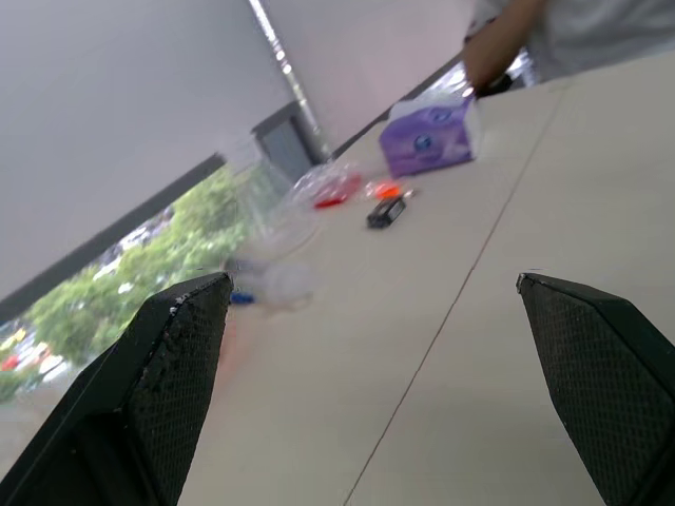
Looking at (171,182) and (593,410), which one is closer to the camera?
(593,410)

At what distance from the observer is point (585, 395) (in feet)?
0.25

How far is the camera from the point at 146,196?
26.72 inches

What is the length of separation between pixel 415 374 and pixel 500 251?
0.13m

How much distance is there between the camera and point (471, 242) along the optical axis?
0.35 m

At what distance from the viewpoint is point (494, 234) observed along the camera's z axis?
350 mm

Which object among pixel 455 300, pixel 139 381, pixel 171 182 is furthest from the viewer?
pixel 171 182

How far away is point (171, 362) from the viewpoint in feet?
0.22

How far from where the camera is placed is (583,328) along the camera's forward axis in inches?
2.98

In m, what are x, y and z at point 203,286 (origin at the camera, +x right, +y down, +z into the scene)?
(-0.027, 0.006, 0.085)

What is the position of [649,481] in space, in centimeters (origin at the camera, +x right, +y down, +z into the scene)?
(4.6, 3.3, 6.0)

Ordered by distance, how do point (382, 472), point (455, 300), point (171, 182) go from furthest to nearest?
1. point (171, 182)
2. point (455, 300)
3. point (382, 472)

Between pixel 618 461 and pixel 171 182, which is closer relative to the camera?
pixel 618 461

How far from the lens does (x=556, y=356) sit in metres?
0.09

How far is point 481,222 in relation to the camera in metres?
0.37

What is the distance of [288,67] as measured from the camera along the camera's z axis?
0.88m

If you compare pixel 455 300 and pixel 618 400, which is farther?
pixel 455 300

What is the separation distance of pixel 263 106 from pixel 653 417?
865mm

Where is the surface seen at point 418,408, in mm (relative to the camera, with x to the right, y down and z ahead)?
(47, 91, 244)

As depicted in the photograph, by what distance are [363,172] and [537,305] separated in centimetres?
51.2

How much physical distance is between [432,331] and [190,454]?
0.765 feet

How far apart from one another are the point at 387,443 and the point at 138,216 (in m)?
0.58
